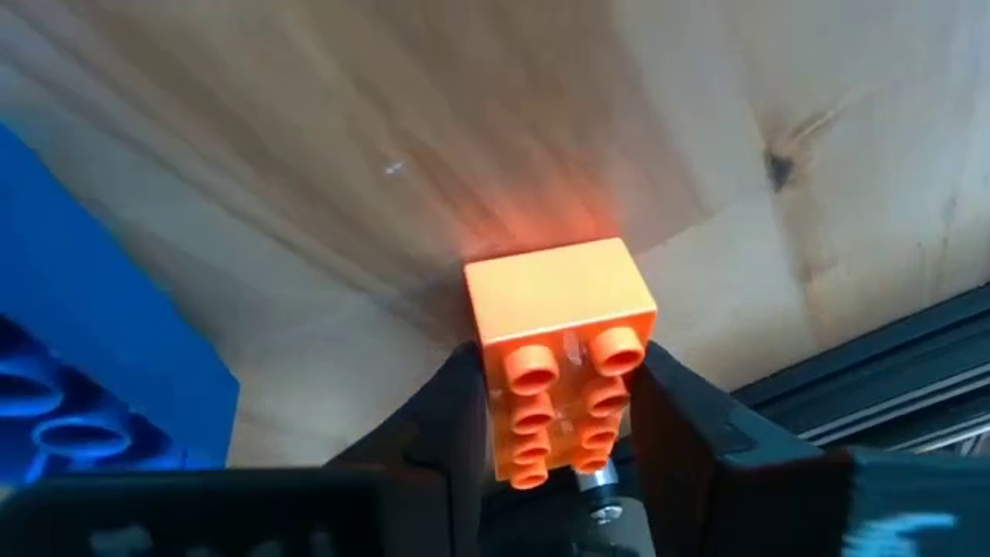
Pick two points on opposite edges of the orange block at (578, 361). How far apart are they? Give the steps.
True size ≈ 2.9 cm
Endpoints: (485, 376), (643, 352)
Apparent size = √((643 − 485)² + (376 − 352)²) = 160 px
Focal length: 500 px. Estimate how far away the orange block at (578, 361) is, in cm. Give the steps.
Distance = focal length × true size / apparent size = 500 × 2.9 / 160 = 9.1 cm
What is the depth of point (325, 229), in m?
0.092
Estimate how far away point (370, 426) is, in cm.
15.1
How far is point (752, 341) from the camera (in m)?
0.154
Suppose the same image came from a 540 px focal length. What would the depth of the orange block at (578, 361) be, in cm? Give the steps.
Distance = focal length × true size / apparent size = 540 × 2.9 / 160 = 9.8 cm
